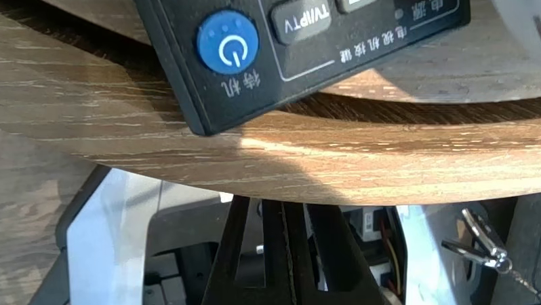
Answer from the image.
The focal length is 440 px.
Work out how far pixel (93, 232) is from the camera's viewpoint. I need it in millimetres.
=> 465 millimetres
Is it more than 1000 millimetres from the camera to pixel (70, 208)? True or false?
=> false
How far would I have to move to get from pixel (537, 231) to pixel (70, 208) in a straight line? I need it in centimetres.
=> 69.0 centimetres
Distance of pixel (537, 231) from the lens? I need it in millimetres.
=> 715 millimetres
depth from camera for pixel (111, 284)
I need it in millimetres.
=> 481 millimetres
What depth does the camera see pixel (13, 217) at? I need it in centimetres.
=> 69.3 centimetres
